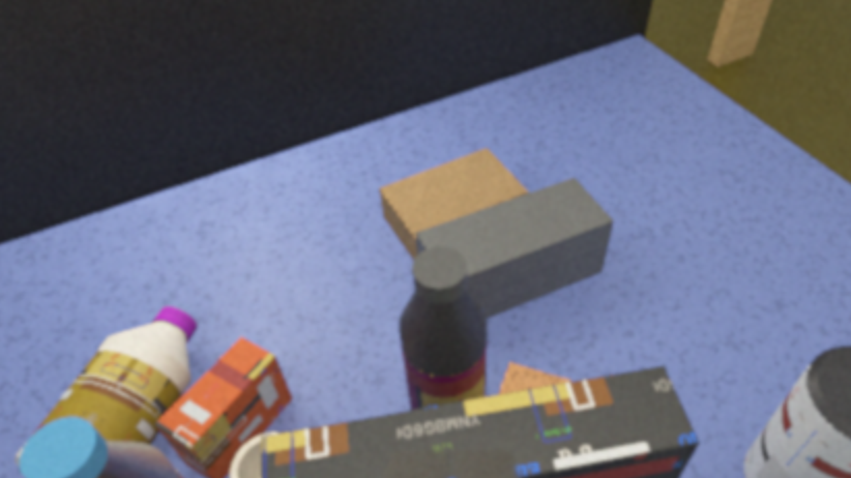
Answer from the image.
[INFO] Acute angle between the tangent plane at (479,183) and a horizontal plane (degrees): 0
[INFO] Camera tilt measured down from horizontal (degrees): 46
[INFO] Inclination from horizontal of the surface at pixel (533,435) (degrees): 0
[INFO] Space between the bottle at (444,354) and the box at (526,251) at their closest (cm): 4.8
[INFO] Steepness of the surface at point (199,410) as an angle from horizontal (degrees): 0
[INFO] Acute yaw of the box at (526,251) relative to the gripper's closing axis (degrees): 25
